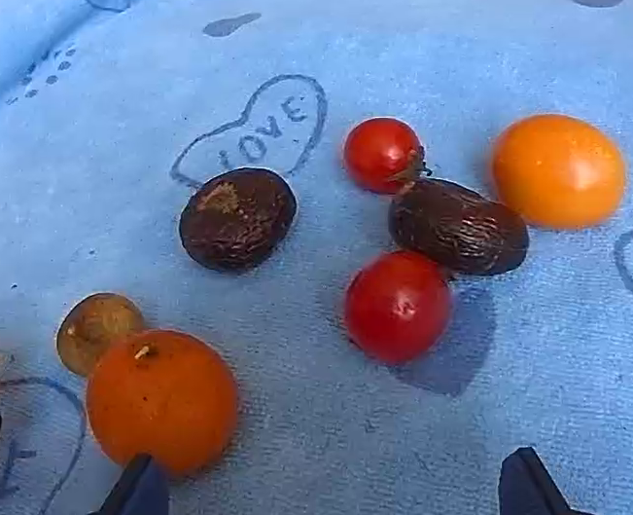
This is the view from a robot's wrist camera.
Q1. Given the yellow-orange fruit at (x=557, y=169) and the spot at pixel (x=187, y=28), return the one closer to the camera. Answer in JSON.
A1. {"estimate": "yellow-orange fruit at (x=557, y=169)"}

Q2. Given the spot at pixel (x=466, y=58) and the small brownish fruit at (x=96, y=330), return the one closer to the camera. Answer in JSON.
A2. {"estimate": "small brownish fruit at (x=96, y=330)"}

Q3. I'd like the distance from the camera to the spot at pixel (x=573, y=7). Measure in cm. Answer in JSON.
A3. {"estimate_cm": 28.4}

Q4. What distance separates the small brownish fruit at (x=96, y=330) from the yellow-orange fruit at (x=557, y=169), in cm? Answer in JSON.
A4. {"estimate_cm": 14.3}

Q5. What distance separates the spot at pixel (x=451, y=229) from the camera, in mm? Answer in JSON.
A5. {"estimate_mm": 157}

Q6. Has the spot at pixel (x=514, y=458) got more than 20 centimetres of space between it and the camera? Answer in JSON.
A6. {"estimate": false}

